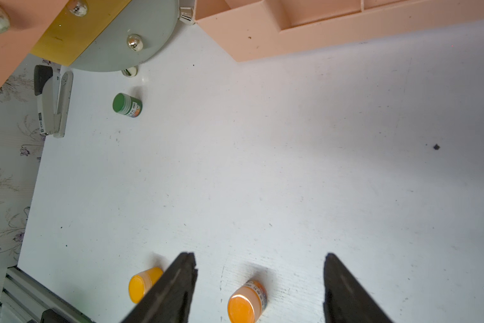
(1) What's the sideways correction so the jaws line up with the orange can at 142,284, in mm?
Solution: Left: 148 mm
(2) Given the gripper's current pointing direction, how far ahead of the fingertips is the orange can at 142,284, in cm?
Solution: 11 cm
